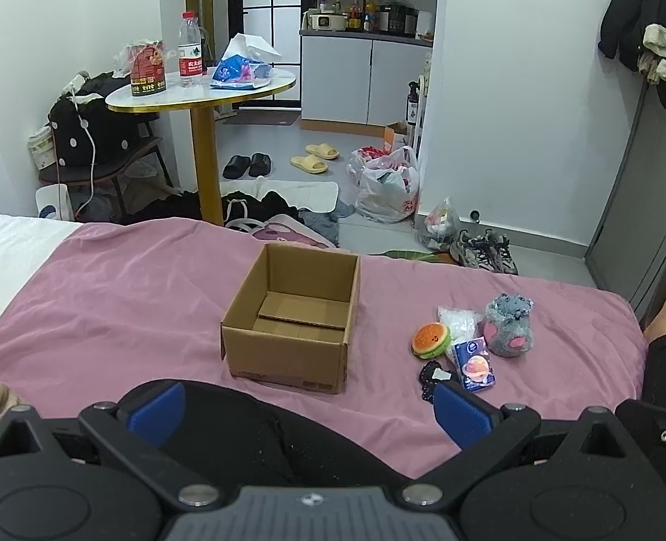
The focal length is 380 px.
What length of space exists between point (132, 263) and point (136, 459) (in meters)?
0.70

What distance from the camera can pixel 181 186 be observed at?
5.656 ft

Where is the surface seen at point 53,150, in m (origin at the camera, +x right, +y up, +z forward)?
(-1.099, 0.501, 1.166)

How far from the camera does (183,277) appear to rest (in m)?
0.65

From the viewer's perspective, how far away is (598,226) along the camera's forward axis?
1.51m

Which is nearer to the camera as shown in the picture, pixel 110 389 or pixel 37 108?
pixel 110 389

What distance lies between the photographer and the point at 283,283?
0.63 metres

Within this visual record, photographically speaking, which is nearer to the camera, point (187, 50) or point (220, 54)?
point (187, 50)

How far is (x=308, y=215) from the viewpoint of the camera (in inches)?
66.71

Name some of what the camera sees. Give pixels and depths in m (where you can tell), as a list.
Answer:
- water bottle (190,50)
- round gold-edged side table (207,96): 0.798 m
- pink bedsheet (120,304): 0.588 m

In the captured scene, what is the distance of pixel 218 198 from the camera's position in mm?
1227

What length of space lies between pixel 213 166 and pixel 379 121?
177.1 cm

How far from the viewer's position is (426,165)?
155.7cm

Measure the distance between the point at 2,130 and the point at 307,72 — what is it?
78.60 inches

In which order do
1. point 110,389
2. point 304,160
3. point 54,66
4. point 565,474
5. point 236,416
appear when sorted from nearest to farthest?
1. point 565,474
2. point 236,416
3. point 110,389
4. point 54,66
5. point 304,160

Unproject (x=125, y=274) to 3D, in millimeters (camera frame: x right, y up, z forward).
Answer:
(-393, -3, 651)

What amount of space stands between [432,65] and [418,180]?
1.718 feet

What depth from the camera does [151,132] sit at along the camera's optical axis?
146.2cm
